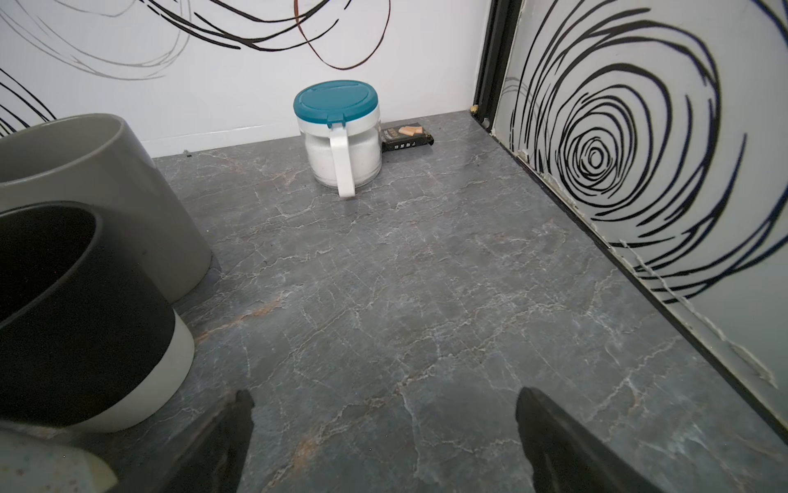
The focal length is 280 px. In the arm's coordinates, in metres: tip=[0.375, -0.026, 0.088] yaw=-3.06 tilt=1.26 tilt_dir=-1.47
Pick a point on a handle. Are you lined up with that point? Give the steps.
Handle: at (340, 146)
Where the gripper would land if it went straight down: (390, 455)
Gap right in the image ~ -0.037 m
Gap up in the image ~ 0.201 m
Image right, in the arm's axes = (cos(yaw), sin(yaw)) = (cos(-3.06), sin(-3.06)) = (-0.997, -0.082)
Image up, in the arm's axes = (-sin(yaw), cos(yaw)) = (0.082, -0.997)
Move = gap right * image right + gap up * image up = -0.037 * (-0.997, -0.082) + 0.201 * (0.082, -0.997) = (0.053, -0.197) m
Goal = tip + move = (0.375, -0.026) + (0.053, -0.197) = (0.428, -0.223) m
Distance to move = sqrt(0.053**2 + (-0.197)**2) = 0.204 m
Lined up (within 0.02 m)? 0.204 >= 0.02, so no
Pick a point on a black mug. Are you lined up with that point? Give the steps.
Black mug: at (97, 344)
Where the gripper would land if it went straight down: (390, 455)
Gap right in the image ~ -0.132 m
Gap up in the image ~ 0.030 m
Image right, in the arm's axes = (cos(yaw), sin(yaw)) = (cos(-3.06), sin(-3.06)) = (-0.997, -0.082)
Image up, in the arm's axes = (-sin(yaw), cos(yaw)) = (0.082, -0.997)
Move = gap right * image right + gap up * image up = -0.132 * (-0.997, -0.082) + 0.030 * (0.082, -0.997) = (0.134, -0.019) m
Goal = tip + move = (0.375, -0.026) + (0.134, -0.019) = (0.509, -0.045) m
Distance to move = sqrt(0.134**2 + (-0.019)**2) = 0.135 m
Lined up (within 0.02 m)? 0.135 >= 0.02, so no
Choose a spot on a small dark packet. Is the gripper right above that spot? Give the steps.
Small dark packet: at (403, 136)
Where the gripper would land if it went straight down: (390, 455)
Gap right in the image ~ 0.025 m
Gap up in the image ~ 0.311 m
Image right, in the arm's axes = (cos(yaw), sin(yaw)) = (cos(-3.06), sin(-3.06)) = (-0.997, -0.082)
Image up, in the arm's axes = (-sin(yaw), cos(yaw)) = (0.082, -0.997)
Move = gap right * image right + gap up * image up = 0.025 * (-0.997, -0.082) + 0.311 * (0.082, -0.997) = (0.001, -0.312) m
Goal = tip + move = (0.375, -0.026) + (0.001, -0.312) = (0.376, -0.338) m
Distance to move = sqrt(0.001**2 + (-0.312)**2) = 0.312 m
Lined up (within 0.02 m)? 0.312 >= 0.02, so no
